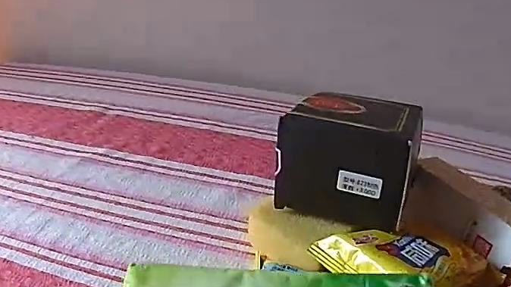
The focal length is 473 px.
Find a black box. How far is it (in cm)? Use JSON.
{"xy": [347, 150], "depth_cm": 21.5}
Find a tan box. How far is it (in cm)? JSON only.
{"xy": [471, 210], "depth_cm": 24.3}
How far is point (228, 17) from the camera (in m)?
0.427
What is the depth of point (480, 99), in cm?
42.8
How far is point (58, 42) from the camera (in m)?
0.464
